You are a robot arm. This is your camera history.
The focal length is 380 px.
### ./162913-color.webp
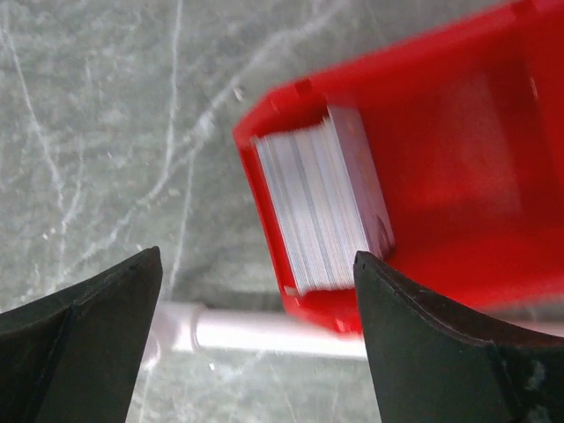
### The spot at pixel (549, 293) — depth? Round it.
16 centimeters

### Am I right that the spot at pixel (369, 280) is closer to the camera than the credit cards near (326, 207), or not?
yes

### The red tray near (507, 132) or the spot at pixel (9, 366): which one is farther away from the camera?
the red tray near (507, 132)

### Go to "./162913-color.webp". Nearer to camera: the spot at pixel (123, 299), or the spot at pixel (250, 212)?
the spot at pixel (123, 299)

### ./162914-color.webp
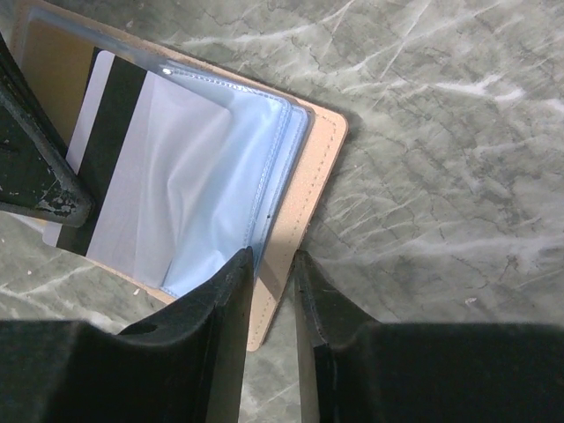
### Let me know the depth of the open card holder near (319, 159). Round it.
14 centimeters

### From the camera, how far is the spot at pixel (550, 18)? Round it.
12 centimeters

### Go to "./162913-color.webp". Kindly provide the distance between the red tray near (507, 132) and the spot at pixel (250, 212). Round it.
17 centimeters

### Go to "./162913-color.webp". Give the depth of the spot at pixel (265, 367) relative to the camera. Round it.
28 centimeters

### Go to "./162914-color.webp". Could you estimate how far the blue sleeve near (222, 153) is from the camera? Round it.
15 centimeters

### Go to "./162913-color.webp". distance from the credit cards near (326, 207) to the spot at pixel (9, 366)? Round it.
16 centimeters

